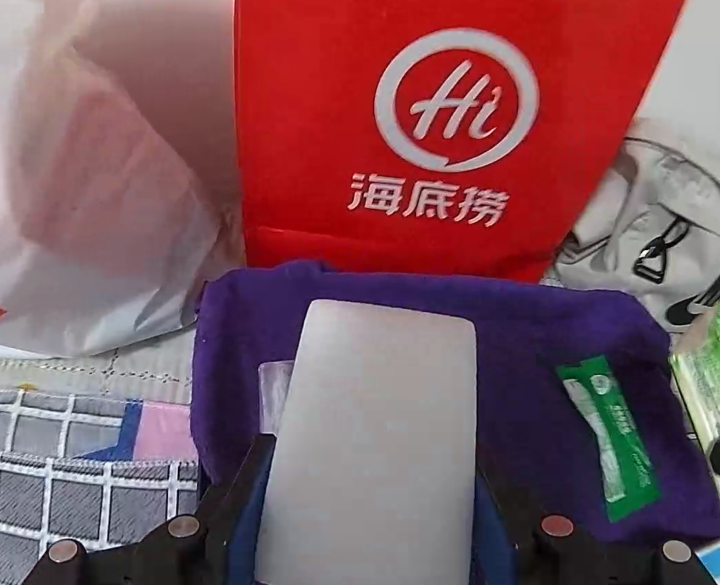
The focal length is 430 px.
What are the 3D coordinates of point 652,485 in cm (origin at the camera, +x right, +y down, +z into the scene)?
(21.6, 13.5, 23.2)

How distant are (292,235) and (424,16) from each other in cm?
15.8

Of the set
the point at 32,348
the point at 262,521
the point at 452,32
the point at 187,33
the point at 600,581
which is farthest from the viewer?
the point at 187,33

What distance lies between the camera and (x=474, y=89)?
0.192m

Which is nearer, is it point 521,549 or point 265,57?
point 521,549

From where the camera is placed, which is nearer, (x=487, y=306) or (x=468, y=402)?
(x=468, y=402)

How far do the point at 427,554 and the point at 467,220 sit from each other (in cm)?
21.4

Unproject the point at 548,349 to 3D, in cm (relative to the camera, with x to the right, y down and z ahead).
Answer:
(14.4, 4.1, 30.0)

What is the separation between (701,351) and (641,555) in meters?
0.107

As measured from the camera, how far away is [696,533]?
7.14 inches

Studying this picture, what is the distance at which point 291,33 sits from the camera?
16.9 cm

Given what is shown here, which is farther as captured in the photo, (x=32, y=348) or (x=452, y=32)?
(x=32, y=348)

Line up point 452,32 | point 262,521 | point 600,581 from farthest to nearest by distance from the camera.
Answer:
1. point 452,32
2. point 262,521
3. point 600,581

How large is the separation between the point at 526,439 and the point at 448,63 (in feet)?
0.751

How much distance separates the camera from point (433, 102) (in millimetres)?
199

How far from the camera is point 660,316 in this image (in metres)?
0.319

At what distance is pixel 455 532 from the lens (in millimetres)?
87

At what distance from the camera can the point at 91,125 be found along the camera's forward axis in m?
0.150

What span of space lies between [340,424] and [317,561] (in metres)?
0.033

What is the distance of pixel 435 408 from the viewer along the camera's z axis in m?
0.102

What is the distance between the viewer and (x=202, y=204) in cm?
25.4

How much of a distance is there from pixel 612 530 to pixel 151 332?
13.01 inches

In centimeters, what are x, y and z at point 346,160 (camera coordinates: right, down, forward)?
(-0.7, -7.3, 22.7)
